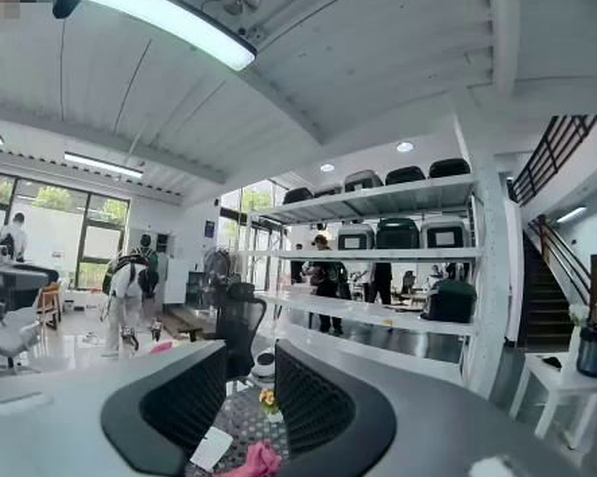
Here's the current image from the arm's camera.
Which is farther from the spot the photo was taken from, the surface at (200, 147) or the surface at (260, 363)?
=> the surface at (200, 147)
Which is farther from the spot the photo was taken from, the surface at (272, 120) or the surface at (223, 328)?
=> the surface at (272, 120)
Which is farther from the spot the photo was taken from, the surface at (192, 233) or the surface at (321, 193)?
=> the surface at (192, 233)
